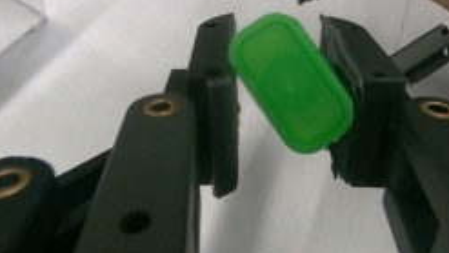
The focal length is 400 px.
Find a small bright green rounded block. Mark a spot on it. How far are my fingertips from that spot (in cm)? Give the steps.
Where the fingertips would meet: pixel (268, 70), depth ~ 10.8 cm
Small bright green rounded block: pixel (284, 71), depth ~ 8.6 cm
Ahead = object depth - fingertip depth = 8.6 - 10.8 = -2.2 cm
Right of the fingertips ~ 0.3 cm
Down from the fingertips ~ 0.1 cm
Straight-line distance = sqrt(ahead**2 + right**2 + down**2) = sqrt((-2.2)**2 + 0.3**2 + 0.1**2) = 2.2 cm
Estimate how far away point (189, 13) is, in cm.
25.7
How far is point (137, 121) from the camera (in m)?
0.075
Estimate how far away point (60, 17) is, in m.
0.225
